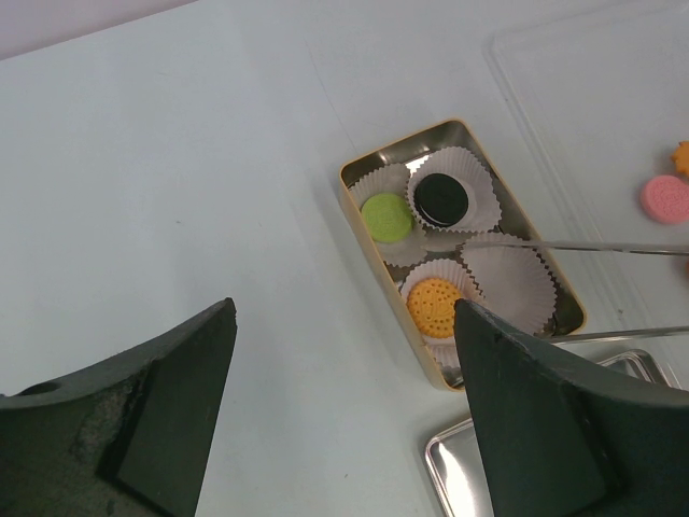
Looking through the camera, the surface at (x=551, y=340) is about 0.304 metres away.
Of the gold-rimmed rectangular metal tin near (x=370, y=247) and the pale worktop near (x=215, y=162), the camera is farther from the pale worktop.
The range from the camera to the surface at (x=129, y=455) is 0.078 metres.
